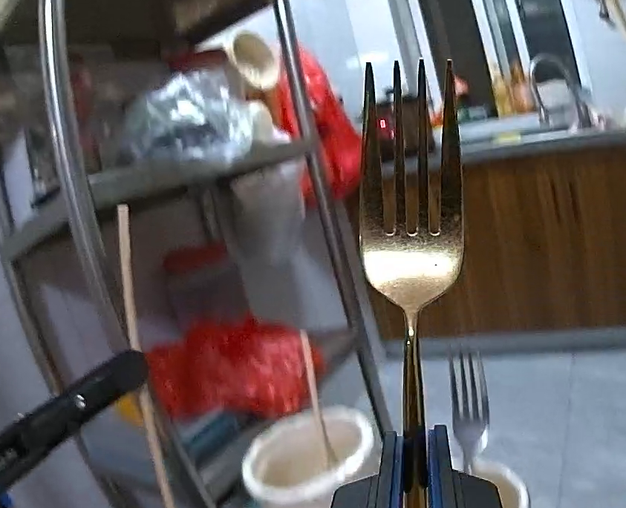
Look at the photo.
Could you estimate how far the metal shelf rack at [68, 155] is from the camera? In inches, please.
20 inches.
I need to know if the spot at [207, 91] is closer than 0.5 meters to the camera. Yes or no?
No.
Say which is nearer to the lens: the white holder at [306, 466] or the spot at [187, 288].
The white holder at [306, 466].
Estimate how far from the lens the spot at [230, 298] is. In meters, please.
1.01 meters.
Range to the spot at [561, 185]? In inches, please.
52 inches.
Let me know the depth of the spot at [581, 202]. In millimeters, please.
1305 millimeters.
